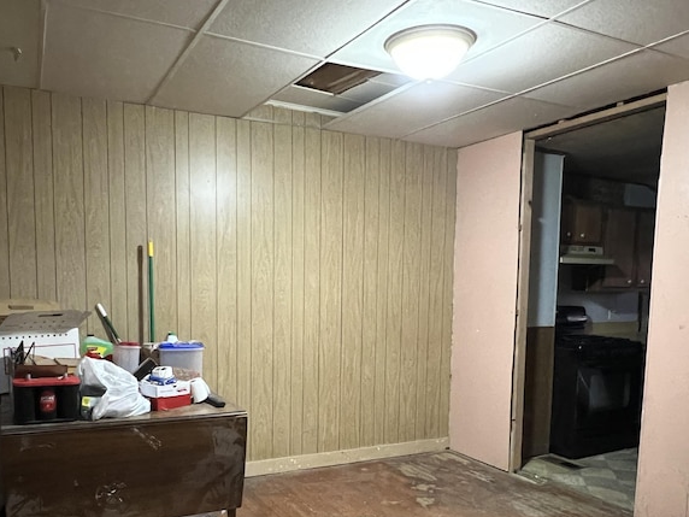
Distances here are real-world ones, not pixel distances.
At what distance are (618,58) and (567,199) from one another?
2.15m

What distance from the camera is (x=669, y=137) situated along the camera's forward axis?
2.81m

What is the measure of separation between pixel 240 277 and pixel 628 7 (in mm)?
2535

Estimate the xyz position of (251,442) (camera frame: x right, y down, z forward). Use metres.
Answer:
(-0.62, 1.23, 3.54)

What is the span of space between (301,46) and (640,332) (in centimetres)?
476

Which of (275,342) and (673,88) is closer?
(673,88)

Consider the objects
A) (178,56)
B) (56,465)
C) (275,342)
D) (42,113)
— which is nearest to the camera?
(56,465)

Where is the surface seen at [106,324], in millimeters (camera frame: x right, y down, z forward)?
(-1363, 381, 3060)

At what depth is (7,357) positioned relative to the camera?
2.39m

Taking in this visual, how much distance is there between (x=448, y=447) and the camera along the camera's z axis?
4.19m

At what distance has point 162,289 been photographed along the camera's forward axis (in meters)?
3.28

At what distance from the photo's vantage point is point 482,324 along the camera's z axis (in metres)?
3.95

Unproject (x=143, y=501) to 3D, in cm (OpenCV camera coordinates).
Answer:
(-79, 96, 209)

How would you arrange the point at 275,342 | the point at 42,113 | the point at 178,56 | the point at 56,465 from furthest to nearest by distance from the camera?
the point at 275,342
the point at 42,113
the point at 178,56
the point at 56,465

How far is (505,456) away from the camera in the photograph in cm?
371

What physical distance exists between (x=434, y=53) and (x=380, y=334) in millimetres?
2227

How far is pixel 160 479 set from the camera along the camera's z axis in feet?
6.96

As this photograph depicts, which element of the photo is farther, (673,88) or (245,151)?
(245,151)

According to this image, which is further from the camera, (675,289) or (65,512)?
(675,289)

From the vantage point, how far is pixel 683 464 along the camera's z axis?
105 inches

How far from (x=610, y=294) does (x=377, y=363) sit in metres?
2.74

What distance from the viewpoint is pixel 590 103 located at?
305 cm

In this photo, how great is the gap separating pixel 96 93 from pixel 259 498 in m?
2.52
